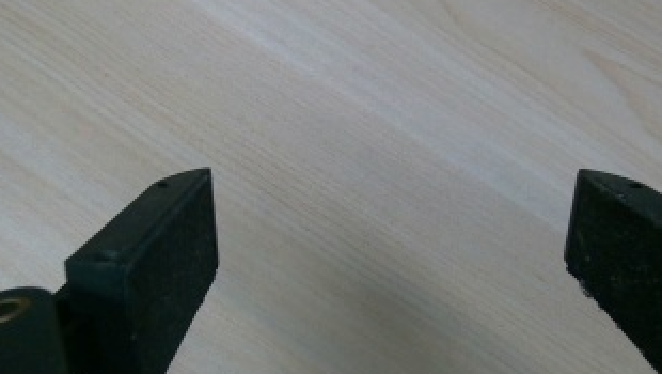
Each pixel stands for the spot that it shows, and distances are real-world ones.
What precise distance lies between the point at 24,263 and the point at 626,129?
212mm

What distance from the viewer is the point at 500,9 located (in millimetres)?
175

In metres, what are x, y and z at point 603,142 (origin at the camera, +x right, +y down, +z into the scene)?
(0.100, -0.016, 0.164)

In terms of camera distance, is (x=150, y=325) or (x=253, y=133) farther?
(x=253, y=133)

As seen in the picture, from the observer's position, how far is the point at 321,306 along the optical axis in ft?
0.49

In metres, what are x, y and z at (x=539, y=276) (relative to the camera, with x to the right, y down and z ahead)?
(0.070, 0.030, 0.153)

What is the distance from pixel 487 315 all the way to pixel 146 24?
158 mm

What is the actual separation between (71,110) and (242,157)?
0.06 metres

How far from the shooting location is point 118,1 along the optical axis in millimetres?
173

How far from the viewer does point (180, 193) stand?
8.5 cm

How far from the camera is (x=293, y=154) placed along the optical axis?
0.16 meters

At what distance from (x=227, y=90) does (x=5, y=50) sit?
8.1 cm

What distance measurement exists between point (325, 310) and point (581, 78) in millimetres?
127

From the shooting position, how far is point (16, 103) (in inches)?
6.45

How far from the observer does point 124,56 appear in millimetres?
168

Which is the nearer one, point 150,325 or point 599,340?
point 150,325

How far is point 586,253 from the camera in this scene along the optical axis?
3.60 inches

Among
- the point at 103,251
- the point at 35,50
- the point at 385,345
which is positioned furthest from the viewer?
the point at 35,50

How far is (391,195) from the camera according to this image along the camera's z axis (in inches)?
6.24

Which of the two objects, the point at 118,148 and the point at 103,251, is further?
the point at 118,148

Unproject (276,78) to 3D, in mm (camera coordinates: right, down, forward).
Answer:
(-19, -39, 167)

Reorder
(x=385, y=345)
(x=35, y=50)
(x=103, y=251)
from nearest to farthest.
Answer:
(x=103, y=251), (x=385, y=345), (x=35, y=50)

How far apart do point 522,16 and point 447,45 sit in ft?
0.11
